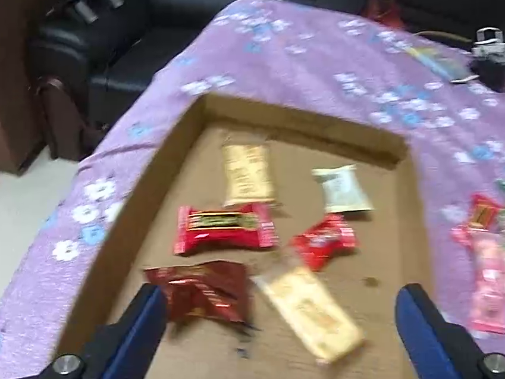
Input: If you measured from the camera, would the purple flowered cloth or the shallow cardboard tray be closer?
Output: shallow cardboard tray
Input: Which of the pale yellow wrapper and the tan packet seen at x=247, y=174 is at the greater distance from the camera?
Output: tan packet
Input: For this image, determine the depth of the small red sweet. [millimeters] Digits only.
Output: 255
Input: Nearer to camera: the red bar, or the white-green packet seen at x=341, y=190?
Output: red bar
Input: For the log: distance between the dark red packet seen at x=204, y=290 and the white-green packet seen at x=341, y=190 in millimeters? Digits only.
Output: 143
Input: Is the breadth of the small red sweet smaller than 10 mm?
Output: No
